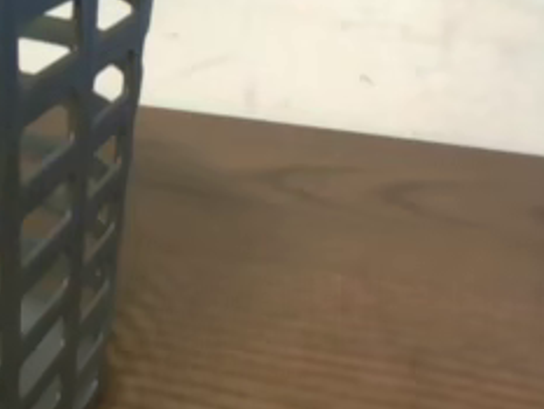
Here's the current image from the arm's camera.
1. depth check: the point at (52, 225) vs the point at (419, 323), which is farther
the point at (419, 323)
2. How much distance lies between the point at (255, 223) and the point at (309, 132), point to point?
about 156 millimeters
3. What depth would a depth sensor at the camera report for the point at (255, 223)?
about 479 millimeters
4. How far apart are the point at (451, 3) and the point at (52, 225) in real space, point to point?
about 432 millimeters
